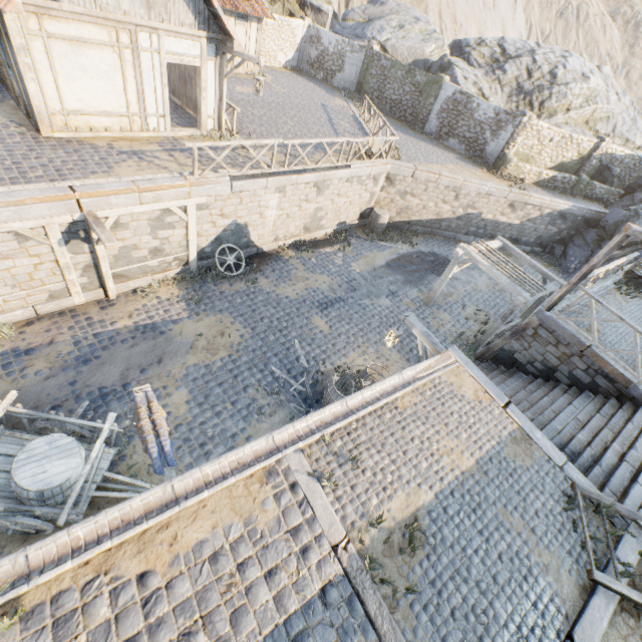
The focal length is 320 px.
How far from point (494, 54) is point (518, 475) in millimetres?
32906

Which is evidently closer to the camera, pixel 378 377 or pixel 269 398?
pixel 269 398

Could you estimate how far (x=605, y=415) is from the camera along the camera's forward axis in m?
8.57

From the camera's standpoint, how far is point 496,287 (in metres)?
17.0

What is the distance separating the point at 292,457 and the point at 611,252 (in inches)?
380

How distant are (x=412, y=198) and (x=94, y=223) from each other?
14897mm

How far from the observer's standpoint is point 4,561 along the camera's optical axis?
3.42 metres

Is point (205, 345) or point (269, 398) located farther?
point (205, 345)

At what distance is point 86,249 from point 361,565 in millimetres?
9968

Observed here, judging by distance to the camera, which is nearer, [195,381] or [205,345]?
[195,381]

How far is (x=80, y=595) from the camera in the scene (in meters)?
3.45

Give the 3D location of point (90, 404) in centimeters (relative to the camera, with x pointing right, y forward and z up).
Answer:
(-567, 790, -206)

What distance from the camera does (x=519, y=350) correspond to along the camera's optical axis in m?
11.0

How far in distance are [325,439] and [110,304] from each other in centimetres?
852

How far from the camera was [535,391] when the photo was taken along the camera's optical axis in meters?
10.1

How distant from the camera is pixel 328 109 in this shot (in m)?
20.2

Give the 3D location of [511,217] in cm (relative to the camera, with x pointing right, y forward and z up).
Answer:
(1140, 1925, 623)

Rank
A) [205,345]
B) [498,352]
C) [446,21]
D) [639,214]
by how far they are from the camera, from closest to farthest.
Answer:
[205,345] → [498,352] → [639,214] → [446,21]

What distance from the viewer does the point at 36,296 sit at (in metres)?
8.88

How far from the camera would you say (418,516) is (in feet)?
16.2

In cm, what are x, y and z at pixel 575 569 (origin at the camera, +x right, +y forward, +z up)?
(395, 498, -385)

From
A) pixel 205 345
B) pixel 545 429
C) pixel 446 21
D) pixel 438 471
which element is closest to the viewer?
pixel 438 471

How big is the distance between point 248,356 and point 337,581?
22.3 ft
